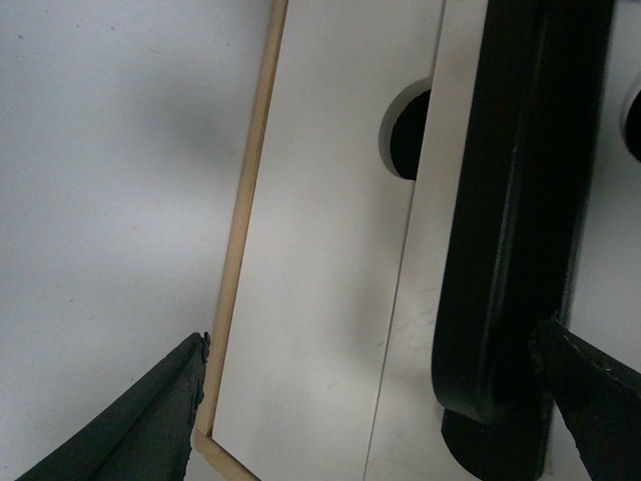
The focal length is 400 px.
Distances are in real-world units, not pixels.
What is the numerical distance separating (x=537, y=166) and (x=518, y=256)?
2.1 centimetres

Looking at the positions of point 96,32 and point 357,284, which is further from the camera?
point 96,32

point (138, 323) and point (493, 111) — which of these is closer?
point (493, 111)

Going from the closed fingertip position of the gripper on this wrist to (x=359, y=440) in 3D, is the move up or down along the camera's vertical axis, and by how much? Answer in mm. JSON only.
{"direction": "down", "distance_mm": 49}

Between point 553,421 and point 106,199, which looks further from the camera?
point 106,199

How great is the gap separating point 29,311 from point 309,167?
0.467ft

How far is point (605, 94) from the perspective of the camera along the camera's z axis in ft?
0.35

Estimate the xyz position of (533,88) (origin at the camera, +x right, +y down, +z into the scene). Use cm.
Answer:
(4.7, -3.4, 8.7)

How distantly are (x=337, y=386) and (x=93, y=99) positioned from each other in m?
0.17

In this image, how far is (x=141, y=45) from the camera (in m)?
0.20

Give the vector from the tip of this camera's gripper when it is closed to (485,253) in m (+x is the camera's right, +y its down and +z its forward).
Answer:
(0.028, -0.021, -0.013)

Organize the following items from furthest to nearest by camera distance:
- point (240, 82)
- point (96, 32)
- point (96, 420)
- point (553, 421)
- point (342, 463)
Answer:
point (240, 82)
point (96, 32)
point (342, 463)
point (553, 421)
point (96, 420)

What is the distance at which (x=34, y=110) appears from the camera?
169mm

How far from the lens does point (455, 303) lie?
91 millimetres

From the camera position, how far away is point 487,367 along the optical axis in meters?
0.09

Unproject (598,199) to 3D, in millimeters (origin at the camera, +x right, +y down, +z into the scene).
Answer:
(74, -12, 105)

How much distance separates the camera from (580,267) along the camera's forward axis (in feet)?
0.34

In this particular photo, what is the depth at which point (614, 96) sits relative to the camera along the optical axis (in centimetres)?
10.5

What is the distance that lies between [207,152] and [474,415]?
7.54 inches

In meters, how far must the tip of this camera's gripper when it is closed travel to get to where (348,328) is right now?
0.06

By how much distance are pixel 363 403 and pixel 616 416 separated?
0.280ft

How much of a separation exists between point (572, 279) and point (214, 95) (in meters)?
0.20

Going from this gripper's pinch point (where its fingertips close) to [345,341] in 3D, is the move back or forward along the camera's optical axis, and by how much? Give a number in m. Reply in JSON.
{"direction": "forward", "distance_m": 0.057}

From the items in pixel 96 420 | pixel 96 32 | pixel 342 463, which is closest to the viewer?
pixel 96 420

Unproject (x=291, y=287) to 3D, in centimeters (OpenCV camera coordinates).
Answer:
(-1.4, 2.0, 19.2)

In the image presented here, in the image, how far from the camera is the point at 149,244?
0.21 metres

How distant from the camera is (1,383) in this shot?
17.0 cm
